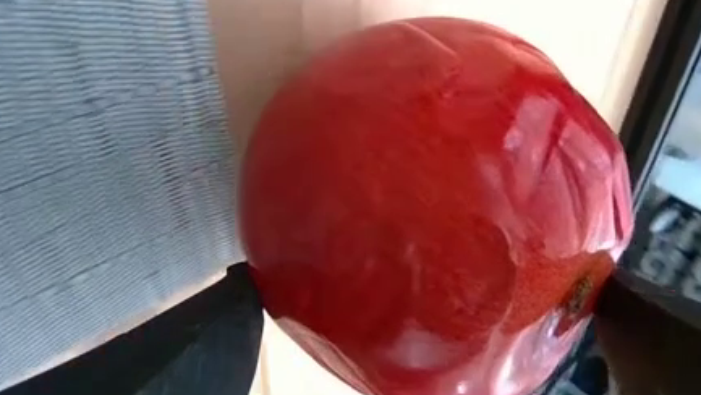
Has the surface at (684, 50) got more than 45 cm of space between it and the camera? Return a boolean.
False
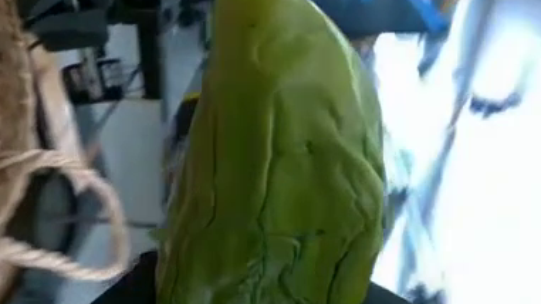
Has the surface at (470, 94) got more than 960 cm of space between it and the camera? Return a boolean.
False
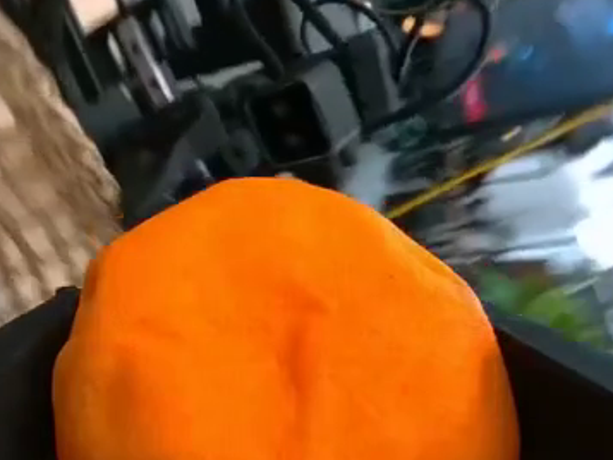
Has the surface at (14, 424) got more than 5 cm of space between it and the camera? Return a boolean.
True
